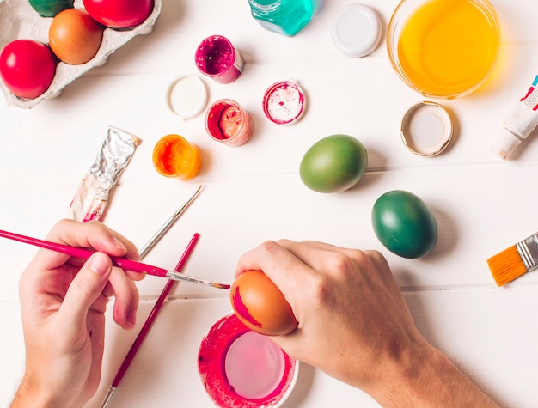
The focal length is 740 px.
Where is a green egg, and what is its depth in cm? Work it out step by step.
Pixel: (333, 164)
Endpoints: (301, 179), (365, 149)
Apparent size = √((365 − 301)² + (179 − 149)²) = 71 px
True size ≈ 5.5 cm
Distance = focal length × true size / apparent size = 740 × 5.5 / 71 = 57.3 cm
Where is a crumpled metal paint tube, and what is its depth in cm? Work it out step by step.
Pixel: (102, 175)
Endpoints: (78, 220), (126, 132)
Apparent size = √((126 − 78)² + (220 − 132)²) = 100 px
True size ≈ 8.7 cm
Distance = focal length × true size / apparent size = 740 × 8.7 / 100 = 64.4 cm
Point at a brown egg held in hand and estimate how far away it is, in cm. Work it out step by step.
Pixel: (261, 305)
Endpoints: (236, 278), (288, 332)
Apparent size = √((288 − 236)² + (332 − 278)²) = 75 px
True size ≈ 5.3 cm
Distance = focal length × true size / apparent size = 740 × 5.3 / 75 = 52.3 cm
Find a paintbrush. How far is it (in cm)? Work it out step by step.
Pixel: (168, 224)
Endpoints: (140, 257), (203, 185)
Apparent size = √((203 − 140)² + (257 − 185)²) = 96 px
True size ≈ 8.1 cm
Distance = focal length × true size / apparent size = 740 × 8.1 / 96 = 62.4 cm
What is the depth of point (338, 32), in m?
0.614
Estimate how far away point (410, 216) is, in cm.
55.5
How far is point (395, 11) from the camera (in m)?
0.592
